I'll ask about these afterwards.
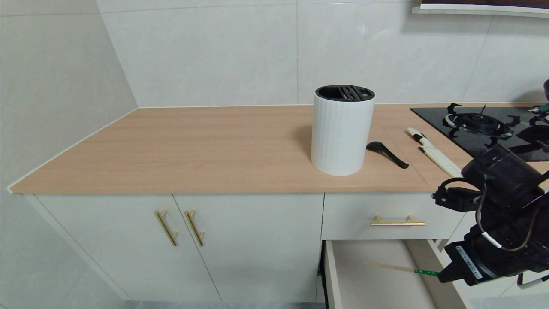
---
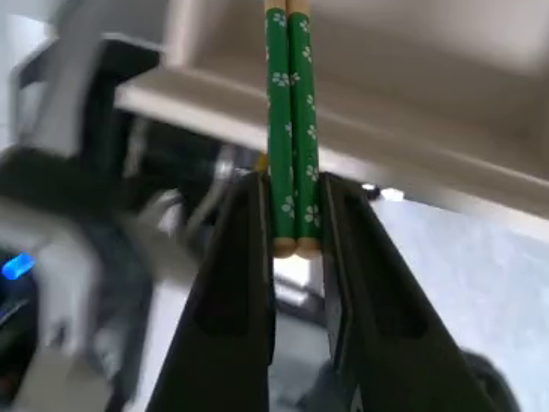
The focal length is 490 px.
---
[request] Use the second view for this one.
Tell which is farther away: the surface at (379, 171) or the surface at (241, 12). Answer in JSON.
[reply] {"estimate": "surface at (241, 12)"}
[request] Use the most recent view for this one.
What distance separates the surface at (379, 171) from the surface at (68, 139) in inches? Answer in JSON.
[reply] {"estimate_in": 20.5}
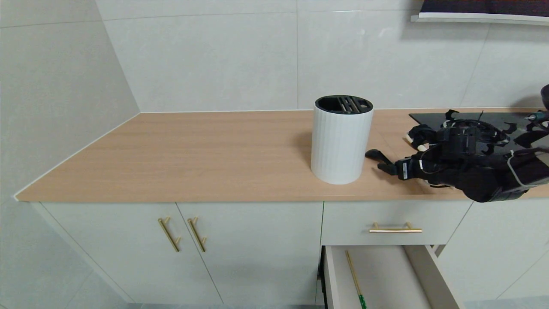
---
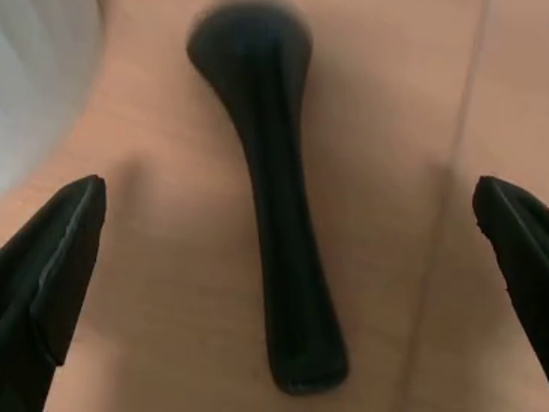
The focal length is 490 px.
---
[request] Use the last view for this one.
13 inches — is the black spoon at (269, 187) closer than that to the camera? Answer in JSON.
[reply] {"estimate": true}
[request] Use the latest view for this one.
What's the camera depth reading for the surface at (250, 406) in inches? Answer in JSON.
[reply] {"estimate_in": 5.0}
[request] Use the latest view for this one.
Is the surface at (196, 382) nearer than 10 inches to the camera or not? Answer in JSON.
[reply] {"estimate": true}
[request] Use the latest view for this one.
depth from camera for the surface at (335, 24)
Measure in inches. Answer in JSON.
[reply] {"estimate_in": 7.3}
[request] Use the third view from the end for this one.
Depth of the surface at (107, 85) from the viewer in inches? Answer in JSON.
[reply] {"estimate_in": 28.8}
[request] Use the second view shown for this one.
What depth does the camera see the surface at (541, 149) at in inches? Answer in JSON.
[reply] {"estimate_in": 17.5}
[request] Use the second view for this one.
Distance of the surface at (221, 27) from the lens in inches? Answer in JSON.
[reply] {"estimate_in": 18.9}
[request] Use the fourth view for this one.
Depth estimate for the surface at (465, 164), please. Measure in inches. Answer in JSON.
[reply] {"estimate_in": 6.6}
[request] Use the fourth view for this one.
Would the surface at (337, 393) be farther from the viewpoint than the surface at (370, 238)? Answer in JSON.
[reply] {"estimate": false}
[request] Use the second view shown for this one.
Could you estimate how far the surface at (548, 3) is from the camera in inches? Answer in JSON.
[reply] {"estimate_in": 16.8}
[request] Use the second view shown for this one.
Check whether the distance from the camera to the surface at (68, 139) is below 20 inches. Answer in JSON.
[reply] {"estimate": false}
